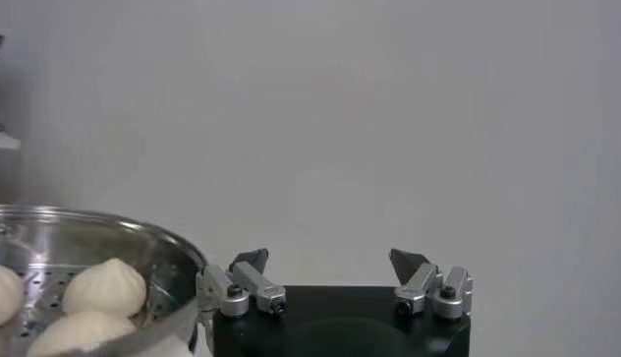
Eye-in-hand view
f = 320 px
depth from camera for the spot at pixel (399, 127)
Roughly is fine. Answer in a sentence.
The spot at pixel (399, 127) is at a depth of 0.49 meters.
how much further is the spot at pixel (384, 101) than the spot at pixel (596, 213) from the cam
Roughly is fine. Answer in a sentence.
The spot at pixel (384, 101) sits deeper in the scene than the spot at pixel (596, 213), by 0.14 meters.
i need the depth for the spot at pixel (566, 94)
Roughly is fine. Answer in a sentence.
Along the camera's viewing axis, the spot at pixel (566, 94) is 0.40 meters out.
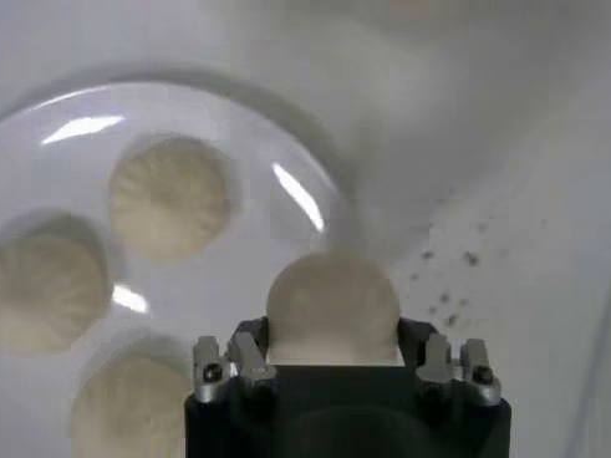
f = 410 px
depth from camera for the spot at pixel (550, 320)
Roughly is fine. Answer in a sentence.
The spot at pixel (550, 320) is at a depth of 0.39 meters.
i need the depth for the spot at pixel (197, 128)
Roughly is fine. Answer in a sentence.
Along the camera's viewing axis, the spot at pixel (197, 128) is 0.31 meters out.
